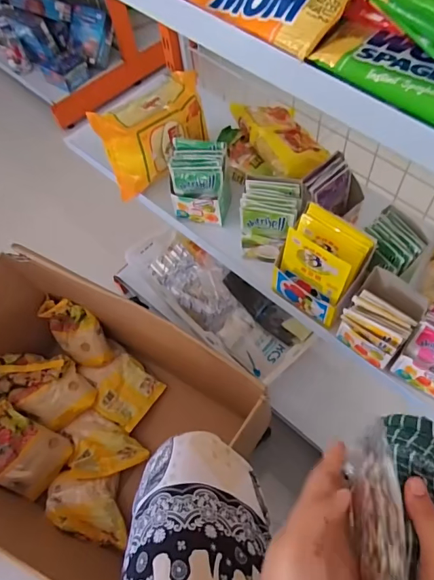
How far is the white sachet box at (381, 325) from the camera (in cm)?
58.1
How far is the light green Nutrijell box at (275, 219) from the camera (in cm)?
65.4
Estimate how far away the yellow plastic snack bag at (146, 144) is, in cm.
72.8
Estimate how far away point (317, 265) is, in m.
0.56
